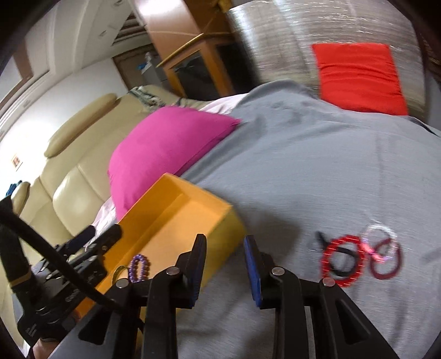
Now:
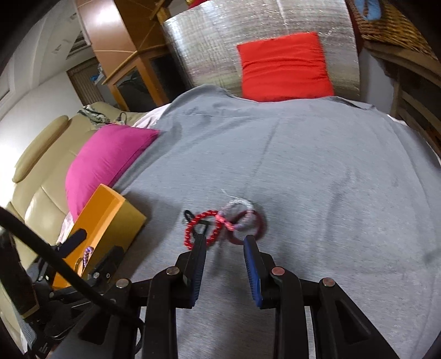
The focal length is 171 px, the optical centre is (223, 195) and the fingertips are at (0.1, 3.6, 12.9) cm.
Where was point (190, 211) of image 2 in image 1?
[322, 233]
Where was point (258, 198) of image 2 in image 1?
[394, 226]
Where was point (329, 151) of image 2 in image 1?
[431, 180]
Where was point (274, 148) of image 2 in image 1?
[389, 167]
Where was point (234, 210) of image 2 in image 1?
[373, 237]
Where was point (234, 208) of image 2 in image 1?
[374, 234]
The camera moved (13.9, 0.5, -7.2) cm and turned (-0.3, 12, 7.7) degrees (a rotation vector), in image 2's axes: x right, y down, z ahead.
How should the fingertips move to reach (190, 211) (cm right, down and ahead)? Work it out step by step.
In image 1: (322, 233)
Lens distortion: too large to triangulate
Depth by eye ~ 27.2 cm
Right of the camera = (x - centre x) * depth / focal length = (190 - 223) * 27.2 / 171 = -5.2 cm
Down from the camera = (y - centre y) * depth / focal length = (211 - 195) * 27.2 / 171 = 2.5 cm
Offset = (right, down, depth) - fingertips = (-5.2, 2.5, 27.2) - (0.1, 3.6, 12.9) = (-5.3, -1.1, 14.3) cm
Would closing now pinch that exact spot? no
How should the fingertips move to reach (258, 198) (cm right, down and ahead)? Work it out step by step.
In image 1: (394, 226)
Lens distortion: too large to triangulate
Depth by eye ~ 24.6 cm
Right of the camera = (x - centre x) * depth / focal length = (258 - 223) * 24.6 / 171 = 5.0 cm
Down from the camera = (y - centre y) * depth / focal length = (198 - 195) * 24.6 / 171 = 0.4 cm
Offset = (right, down, depth) - fingertips = (5.0, 0.4, 24.6) - (0.1, 3.6, 12.9) = (4.9, -3.2, 11.7) cm
Would closing now pinch that exact spot? no
